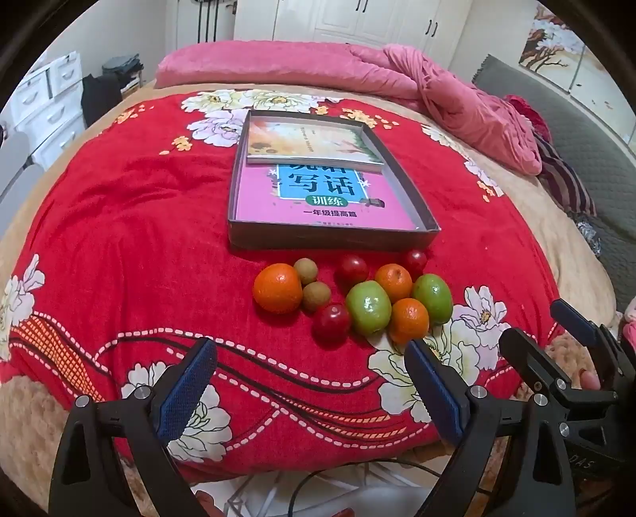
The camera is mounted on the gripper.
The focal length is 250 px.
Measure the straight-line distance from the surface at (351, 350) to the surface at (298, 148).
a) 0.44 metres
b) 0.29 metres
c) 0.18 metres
b

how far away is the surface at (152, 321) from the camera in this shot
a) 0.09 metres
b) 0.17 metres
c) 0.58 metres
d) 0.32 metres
b

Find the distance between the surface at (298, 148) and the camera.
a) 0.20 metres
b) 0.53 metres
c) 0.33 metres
c

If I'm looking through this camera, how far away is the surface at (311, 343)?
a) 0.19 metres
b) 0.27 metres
a

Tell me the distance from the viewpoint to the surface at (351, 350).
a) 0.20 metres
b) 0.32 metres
a

